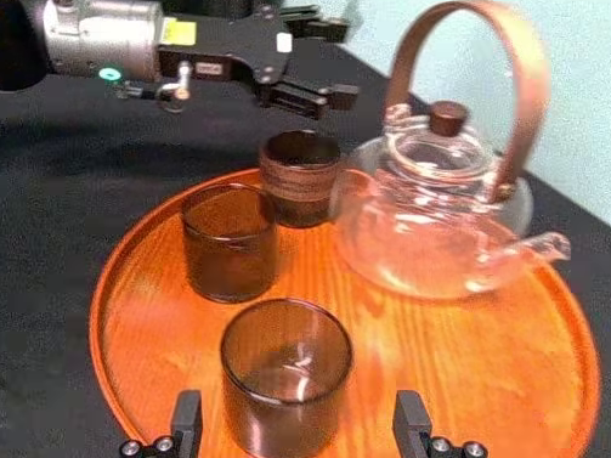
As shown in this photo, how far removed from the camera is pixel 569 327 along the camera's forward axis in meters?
0.33

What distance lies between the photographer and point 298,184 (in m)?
0.38

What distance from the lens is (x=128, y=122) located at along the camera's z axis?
562 millimetres

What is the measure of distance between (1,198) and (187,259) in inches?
8.77

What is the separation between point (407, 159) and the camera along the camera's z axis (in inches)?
12.92

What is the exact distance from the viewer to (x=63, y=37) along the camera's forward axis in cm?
33.6

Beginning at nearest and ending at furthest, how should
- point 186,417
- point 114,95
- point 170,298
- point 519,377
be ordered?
1. point 186,417
2. point 519,377
3. point 170,298
4. point 114,95

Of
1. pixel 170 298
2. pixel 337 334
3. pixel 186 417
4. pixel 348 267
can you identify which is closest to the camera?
pixel 186 417

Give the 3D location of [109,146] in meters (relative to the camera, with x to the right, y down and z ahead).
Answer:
(-0.212, -0.089, 0.514)

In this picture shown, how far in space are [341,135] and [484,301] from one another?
0.28m

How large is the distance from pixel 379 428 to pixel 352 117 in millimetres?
422

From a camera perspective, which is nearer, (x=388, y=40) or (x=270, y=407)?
(x=270, y=407)

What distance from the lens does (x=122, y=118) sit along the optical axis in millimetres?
570

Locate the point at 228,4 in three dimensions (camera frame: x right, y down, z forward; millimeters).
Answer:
(-154, -447, 975)

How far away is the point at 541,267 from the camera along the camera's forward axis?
1.217ft

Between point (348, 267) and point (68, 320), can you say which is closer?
point (68, 320)

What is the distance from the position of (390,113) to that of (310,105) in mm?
63

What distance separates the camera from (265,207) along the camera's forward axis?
350 mm

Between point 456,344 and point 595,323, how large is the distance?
0.11 m

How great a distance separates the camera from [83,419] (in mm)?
257

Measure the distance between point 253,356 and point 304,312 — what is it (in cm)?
4.4

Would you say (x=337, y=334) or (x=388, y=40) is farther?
(x=388, y=40)

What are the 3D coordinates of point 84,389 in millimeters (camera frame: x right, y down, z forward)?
(-132, 96, 273)
